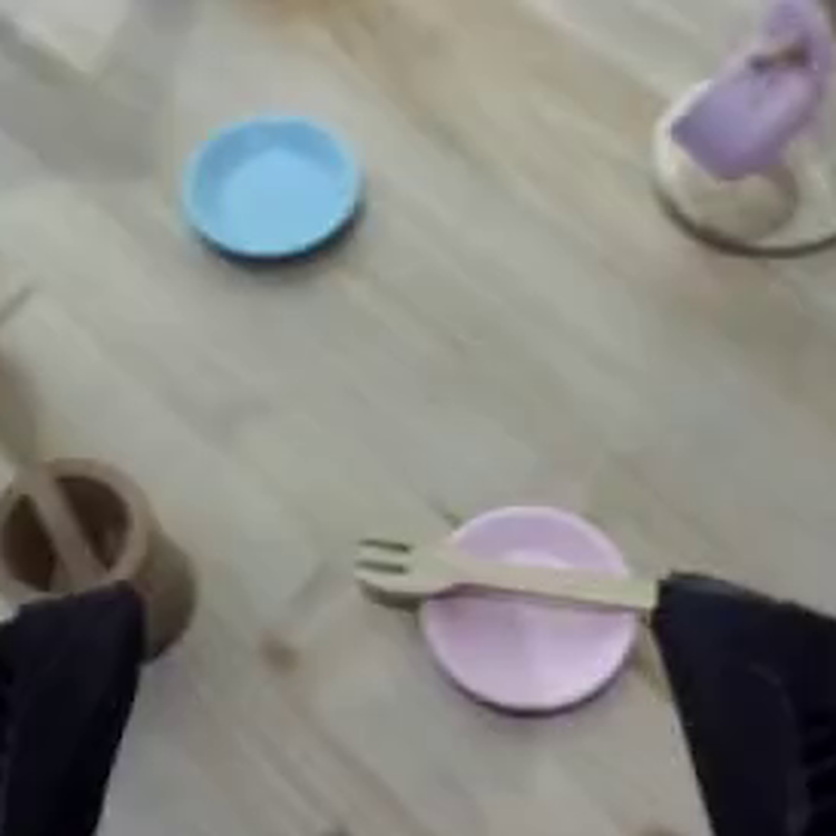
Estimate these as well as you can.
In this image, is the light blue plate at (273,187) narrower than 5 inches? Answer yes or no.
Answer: yes
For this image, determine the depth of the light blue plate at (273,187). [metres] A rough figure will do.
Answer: From where the picture was taken, the light blue plate at (273,187) is about 0.51 metres away.
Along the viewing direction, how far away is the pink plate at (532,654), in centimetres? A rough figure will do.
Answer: From where the picture was taken, the pink plate at (532,654) is about 41 centimetres away.
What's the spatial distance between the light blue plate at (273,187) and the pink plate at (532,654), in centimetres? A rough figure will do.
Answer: The real-world distance between the light blue plate at (273,187) and the pink plate at (532,654) is approximately 25 centimetres.
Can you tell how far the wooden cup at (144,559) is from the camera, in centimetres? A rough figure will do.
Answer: Along the camera's viewing axis, the wooden cup at (144,559) is 38 centimetres out.
